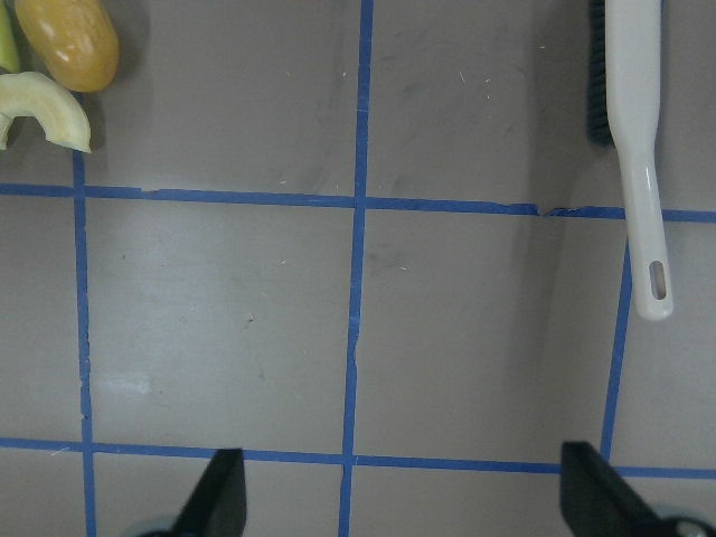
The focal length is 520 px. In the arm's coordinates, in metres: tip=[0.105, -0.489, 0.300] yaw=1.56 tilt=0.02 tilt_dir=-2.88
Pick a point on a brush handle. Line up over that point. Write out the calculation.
Brush handle: at (632, 22)
Going straight down, the gripper lands at: (378, 306)
Error right in the picture ≈ 0.187 m
Error up in the picture ≈ 0.212 m
Picture right, in the arm's axes = (cos(yaw), sin(yaw)) = (cos(1.56), sin(1.56)) = (0.011, 1.000)
Picture up, in the arm's axes = (-sin(yaw), cos(yaw)) = (-1.000, 0.011)
Move = error right × picture right + error up × picture up = 0.187 × (0.011, 1.000) + 0.212 × (-1.000, 0.011) = (-0.210, 0.189) m
Target = tip + move = (0.105, -0.489) + (-0.210, 0.189) = (-0.105, -0.300) m
Length of the move = √((-0.210)² + 0.189²) = 0.283 m
Lined up before the move (within 0.02 m)? 0.283 ≥ 0.02, so no
